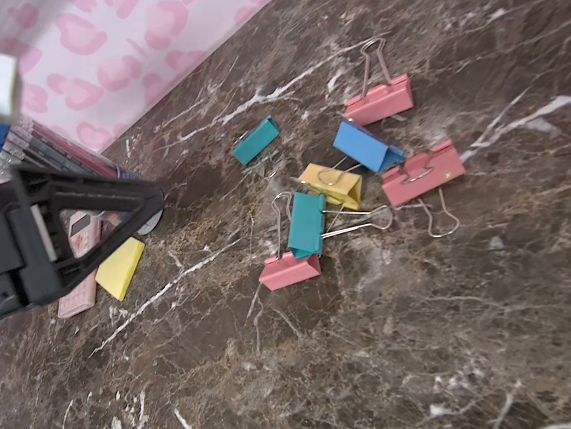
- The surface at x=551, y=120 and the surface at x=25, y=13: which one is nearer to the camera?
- The surface at x=551, y=120, it seems.
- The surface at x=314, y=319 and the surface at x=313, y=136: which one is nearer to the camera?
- The surface at x=314, y=319, it seems.
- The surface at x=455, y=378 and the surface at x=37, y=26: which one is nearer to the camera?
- The surface at x=455, y=378, it seems.
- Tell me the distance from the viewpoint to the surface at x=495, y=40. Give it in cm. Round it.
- 30 centimetres.
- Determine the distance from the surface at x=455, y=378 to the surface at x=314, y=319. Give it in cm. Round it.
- Straight line: 10 centimetres.
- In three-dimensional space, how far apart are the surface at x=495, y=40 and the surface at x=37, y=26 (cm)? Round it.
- approx 53 centimetres
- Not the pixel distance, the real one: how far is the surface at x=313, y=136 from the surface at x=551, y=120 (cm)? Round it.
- I get 17 centimetres.
